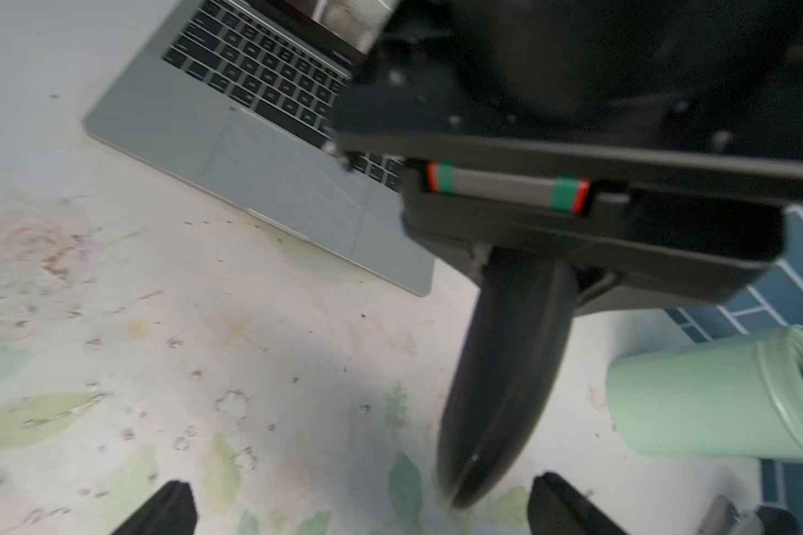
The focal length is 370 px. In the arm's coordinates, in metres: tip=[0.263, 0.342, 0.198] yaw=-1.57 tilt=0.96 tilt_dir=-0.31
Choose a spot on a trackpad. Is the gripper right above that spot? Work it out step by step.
Trackpad: at (268, 172)
Going straight down, the gripper lands at: (245, 472)
Offset right in the image ≈ -0.009 m (as if seen from straight overhead; perspective puts the point's pixel right of the landing spot)
Offset up in the image ≈ 0.226 m
Image right, in the arm's axes = (cos(yaw), sin(yaw)) = (cos(-1.57), sin(-1.57)) = (0.001, -1.000)
Image up, in the arm's axes = (-sin(yaw), cos(yaw)) = (1.000, 0.001)
Move = offset right × image right + offset up × image up = -0.009 × (0.001, -1.000) + 0.226 × (1.000, 0.001) = (0.226, 0.009) m
Target = tip + move = (0.263, 0.342) + (0.226, 0.009) = (0.489, 0.351) m
Distance to move = √(0.226² + 0.009²) = 0.226 m
Lined up (within 0.02 m)? 0.226 ≥ 0.02, so no
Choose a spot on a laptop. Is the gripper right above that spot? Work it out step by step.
Laptop: at (221, 99)
Going straight down, the gripper lands at: (245, 472)
Offset right in the image ≈ -0.059 m
Offset up in the image ≈ 0.289 m
Image right, in the arm's axes = (cos(yaw), sin(yaw)) = (cos(-1.57), sin(-1.57)) = (0.001, -1.000)
Image up, in the arm's axes = (-sin(yaw), cos(yaw)) = (1.000, 0.001)
Move = offset right × image right + offset up × image up = -0.059 × (0.001, -1.000) + 0.289 × (1.000, 0.001) = (0.289, 0.059) m
Target = tip + move = (0.263, 0.342) + (0.289, 0.059) = (0.552, 0.401) m
Distance to move = √(0.289² + 0.059²) = 0.295 m
Lined up (within 0.02 m)? 0.295 ≥ 0.02, so no
